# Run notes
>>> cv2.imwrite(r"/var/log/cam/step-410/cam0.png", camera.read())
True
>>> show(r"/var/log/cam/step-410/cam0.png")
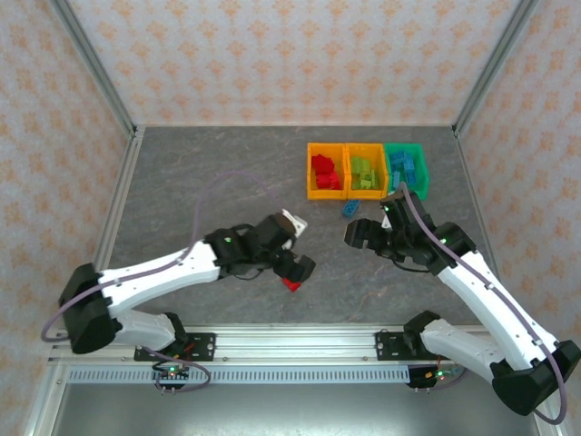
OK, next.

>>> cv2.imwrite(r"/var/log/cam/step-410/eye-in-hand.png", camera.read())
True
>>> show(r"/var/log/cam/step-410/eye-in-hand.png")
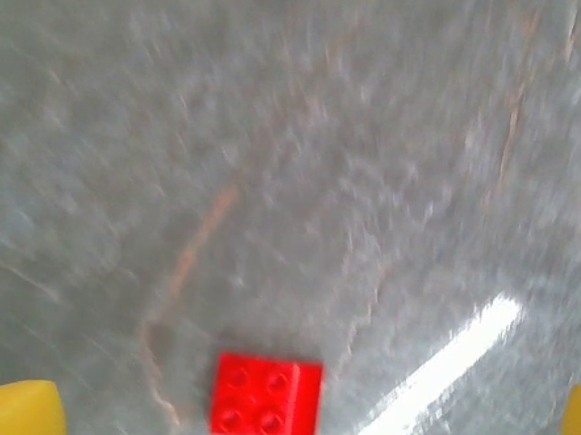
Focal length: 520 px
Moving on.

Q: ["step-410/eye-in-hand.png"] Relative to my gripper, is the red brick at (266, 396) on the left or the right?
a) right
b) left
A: b
